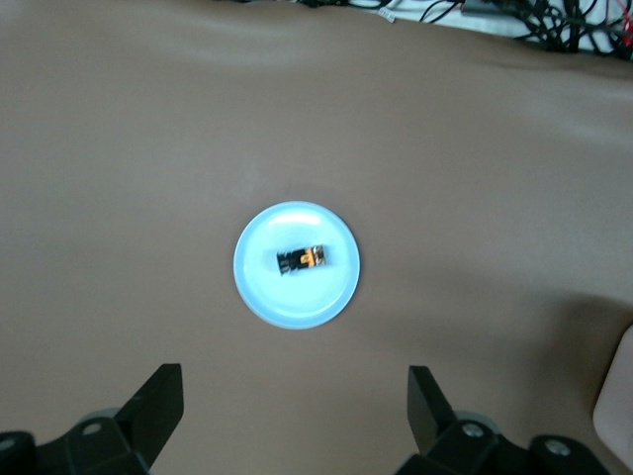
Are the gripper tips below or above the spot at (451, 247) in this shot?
below
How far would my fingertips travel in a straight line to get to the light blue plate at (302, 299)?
about 41.1 cm
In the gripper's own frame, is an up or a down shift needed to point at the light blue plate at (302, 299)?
down
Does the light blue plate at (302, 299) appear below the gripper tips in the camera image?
no
